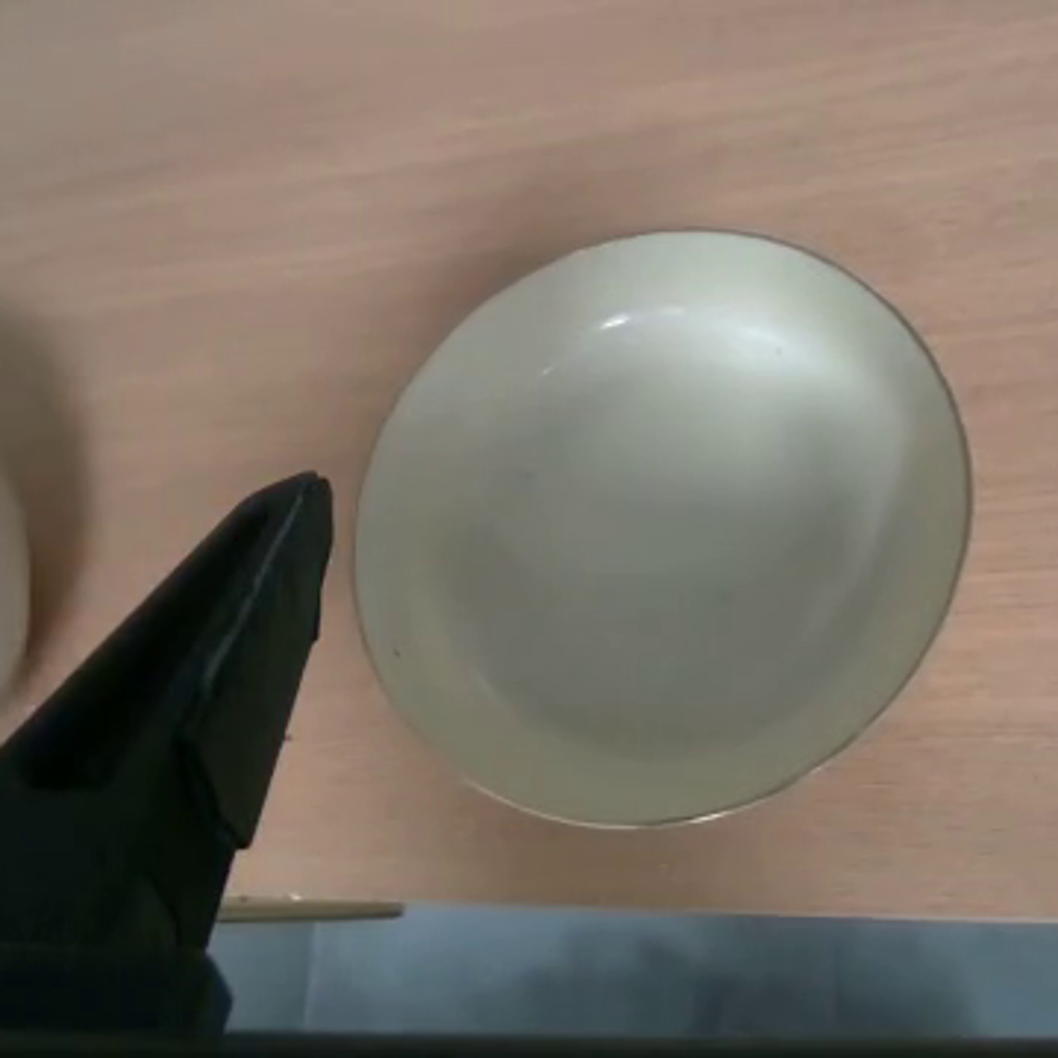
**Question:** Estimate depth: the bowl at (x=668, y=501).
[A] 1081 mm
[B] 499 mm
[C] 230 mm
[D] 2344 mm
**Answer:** [C] 230 mm

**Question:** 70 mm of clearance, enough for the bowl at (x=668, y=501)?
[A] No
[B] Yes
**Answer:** [A] No

